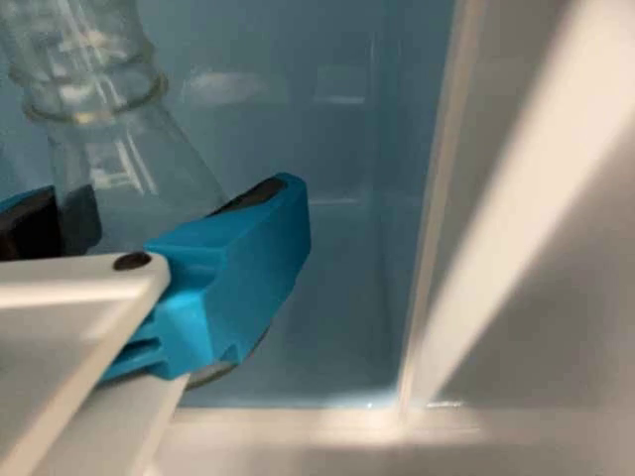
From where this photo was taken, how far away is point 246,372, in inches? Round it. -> 7
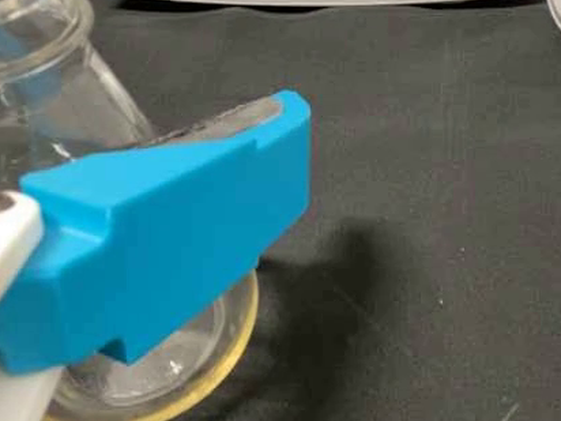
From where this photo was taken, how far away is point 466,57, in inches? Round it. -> 11
